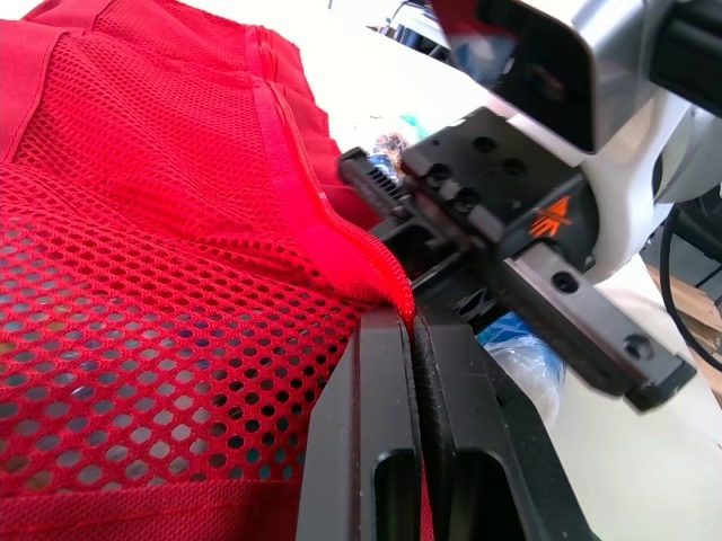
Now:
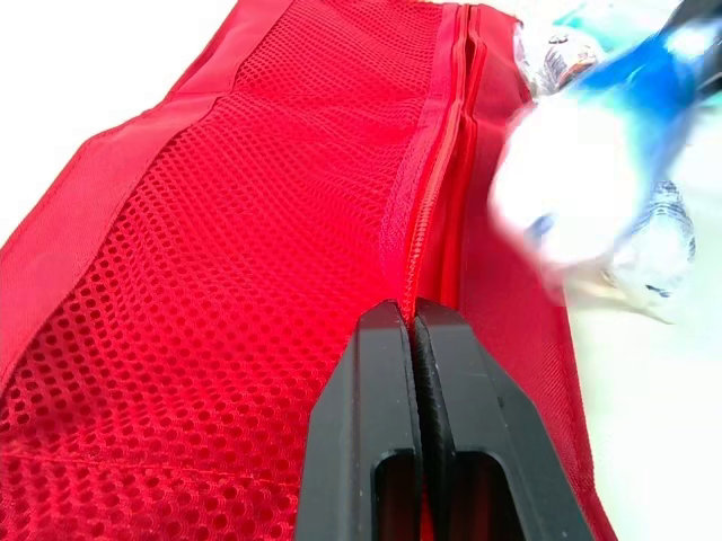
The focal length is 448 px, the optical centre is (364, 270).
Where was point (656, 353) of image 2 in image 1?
hidden
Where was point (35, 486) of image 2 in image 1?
out of view
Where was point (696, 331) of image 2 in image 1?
hidden
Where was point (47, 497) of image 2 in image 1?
out of view
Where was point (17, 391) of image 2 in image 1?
out of view
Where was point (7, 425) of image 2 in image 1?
out of view
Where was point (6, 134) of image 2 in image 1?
out of view
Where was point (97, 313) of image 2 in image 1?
out of view
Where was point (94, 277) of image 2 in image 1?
out of view
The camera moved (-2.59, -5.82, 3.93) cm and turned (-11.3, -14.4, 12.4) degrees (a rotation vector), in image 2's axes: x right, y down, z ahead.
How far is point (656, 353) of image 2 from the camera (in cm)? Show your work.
Match in image 1: hidden, so can't triangulate
Depth by eye ≈ 14.7 cm
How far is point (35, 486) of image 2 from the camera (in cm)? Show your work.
Match in image 1: out of view, so can't triangulate
Depth by eye ≈ 9.2 cm
